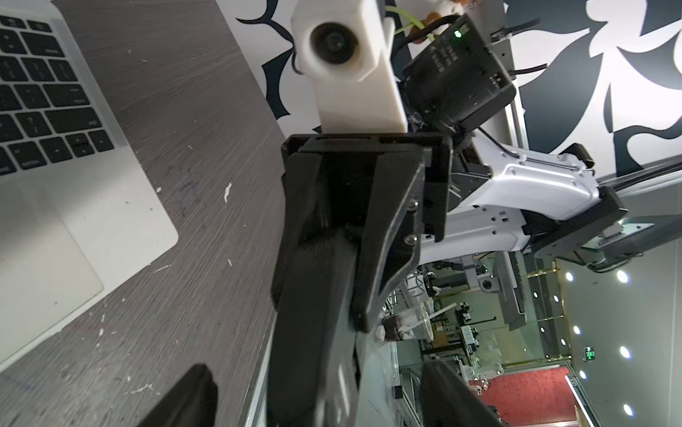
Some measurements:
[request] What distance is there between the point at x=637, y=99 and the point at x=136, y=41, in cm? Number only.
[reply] 86.3
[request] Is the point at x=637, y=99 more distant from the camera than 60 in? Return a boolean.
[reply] False
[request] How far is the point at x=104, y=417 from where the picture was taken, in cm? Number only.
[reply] 19.9
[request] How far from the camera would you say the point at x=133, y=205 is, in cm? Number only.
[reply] 25.9
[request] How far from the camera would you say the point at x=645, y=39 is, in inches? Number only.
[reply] 23.8
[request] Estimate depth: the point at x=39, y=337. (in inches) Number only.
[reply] 6.8
